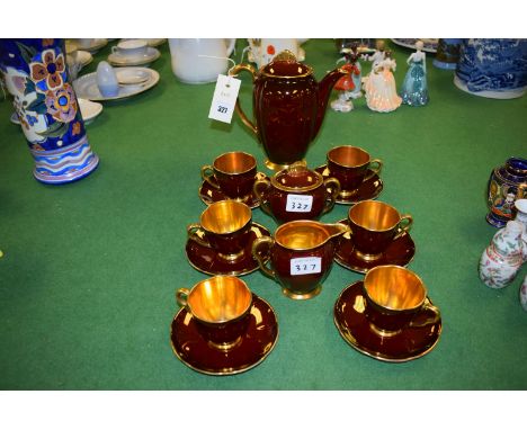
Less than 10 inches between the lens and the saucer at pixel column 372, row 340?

No

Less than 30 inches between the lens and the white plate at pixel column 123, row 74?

No

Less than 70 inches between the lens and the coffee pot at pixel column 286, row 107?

Yes

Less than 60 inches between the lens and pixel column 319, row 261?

Yes

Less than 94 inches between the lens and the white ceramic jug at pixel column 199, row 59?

Yes

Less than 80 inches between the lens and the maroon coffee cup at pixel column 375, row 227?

Yes

